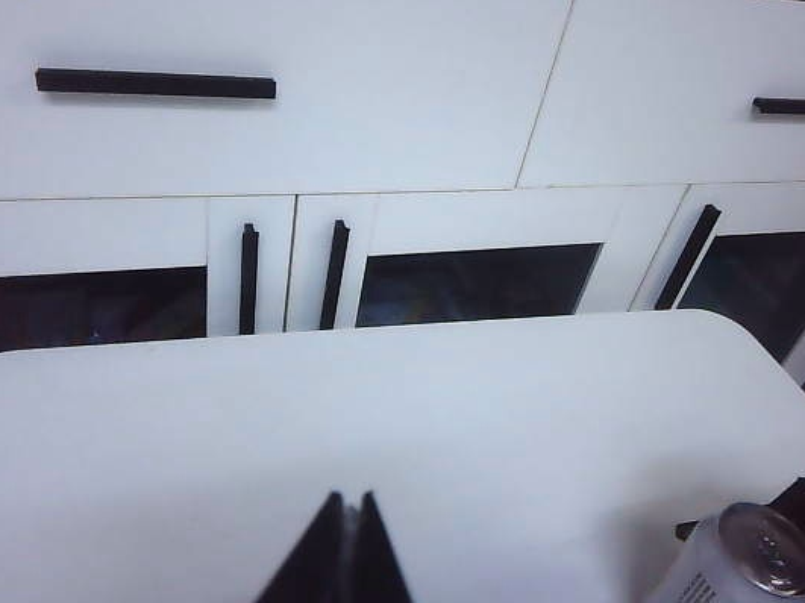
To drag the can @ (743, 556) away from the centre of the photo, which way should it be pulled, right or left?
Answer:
right
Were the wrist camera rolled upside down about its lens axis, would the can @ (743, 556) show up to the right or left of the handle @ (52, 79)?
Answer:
left
